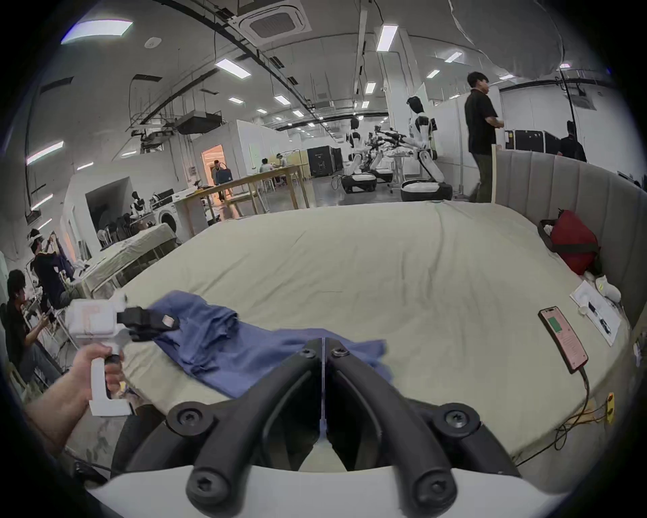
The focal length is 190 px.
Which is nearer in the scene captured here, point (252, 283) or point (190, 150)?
point (252, 283)

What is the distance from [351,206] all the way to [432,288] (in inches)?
31.59

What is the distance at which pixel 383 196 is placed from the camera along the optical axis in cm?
323.5

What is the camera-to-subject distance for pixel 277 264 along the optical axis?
563mm

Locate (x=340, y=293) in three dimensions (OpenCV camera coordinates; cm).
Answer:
(3.7, 7.3, 40.5)

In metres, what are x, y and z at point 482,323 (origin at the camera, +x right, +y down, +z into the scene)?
(0.287, 0.115, 0.254)

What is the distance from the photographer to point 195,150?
586.3cm

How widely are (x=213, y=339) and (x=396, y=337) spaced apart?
0.31m

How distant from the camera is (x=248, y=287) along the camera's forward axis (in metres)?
0.47

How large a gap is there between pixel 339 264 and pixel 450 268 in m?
0.29

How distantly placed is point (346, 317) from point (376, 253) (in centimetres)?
25.5

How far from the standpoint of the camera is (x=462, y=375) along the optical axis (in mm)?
191

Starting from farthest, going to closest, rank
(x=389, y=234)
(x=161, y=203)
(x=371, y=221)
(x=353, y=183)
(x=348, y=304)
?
(x=353, y=183), (x=161, y=203), (x=371, y=221), (x=389, y=234), (x=348, y=304)

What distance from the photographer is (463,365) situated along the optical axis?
0.20 m

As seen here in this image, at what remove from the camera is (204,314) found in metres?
0.31

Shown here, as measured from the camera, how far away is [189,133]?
187.52 inches

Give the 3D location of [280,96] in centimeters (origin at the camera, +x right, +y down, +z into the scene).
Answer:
(-155.5, -589.1, 515.2)

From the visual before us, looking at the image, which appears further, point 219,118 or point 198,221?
point 219,118

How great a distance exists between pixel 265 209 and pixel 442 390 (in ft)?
11.94

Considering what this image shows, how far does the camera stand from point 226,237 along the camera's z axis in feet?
3.05

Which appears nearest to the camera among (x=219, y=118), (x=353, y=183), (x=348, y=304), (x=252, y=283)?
(x=348, y=304)

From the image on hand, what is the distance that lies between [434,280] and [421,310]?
10.5 centimetres

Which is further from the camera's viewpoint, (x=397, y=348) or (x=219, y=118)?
(x=219, y=118)
